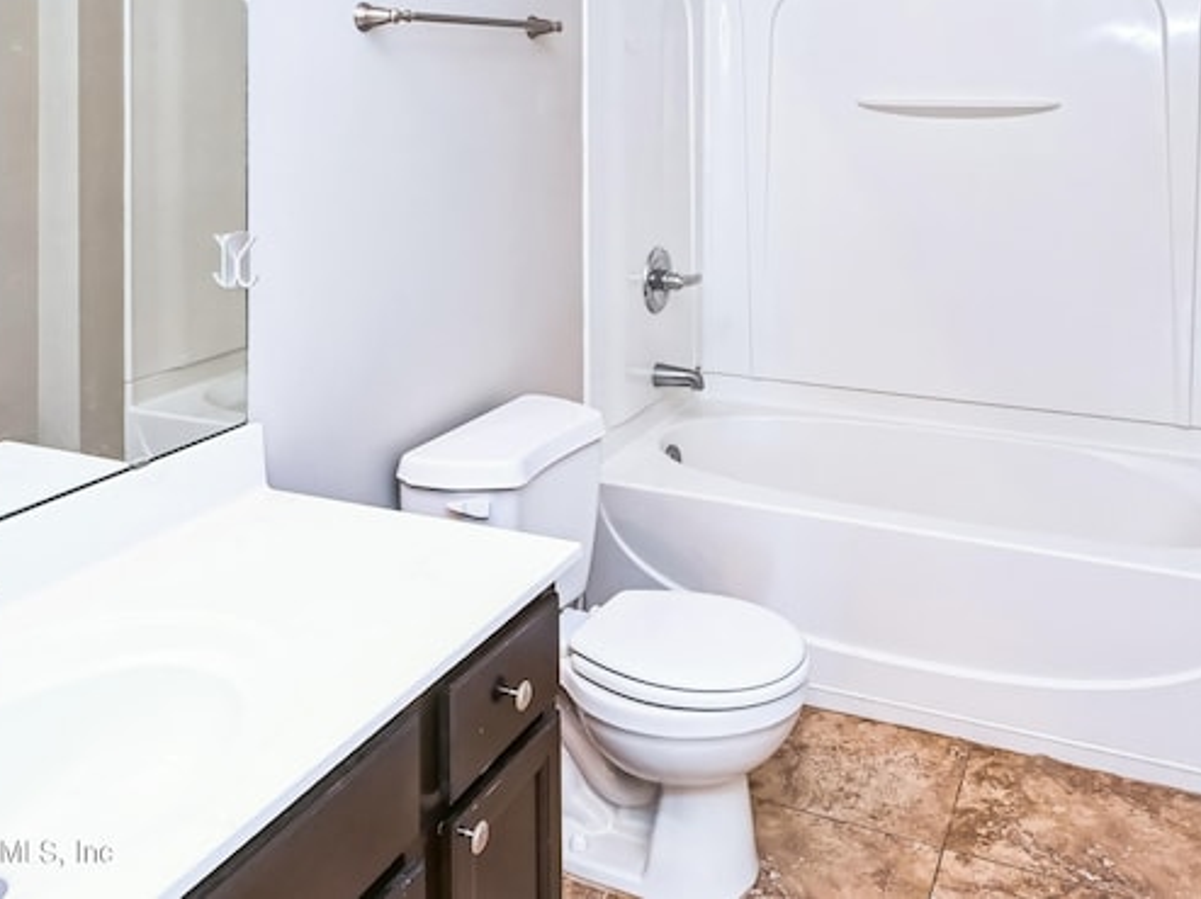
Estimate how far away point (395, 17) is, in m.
1.889
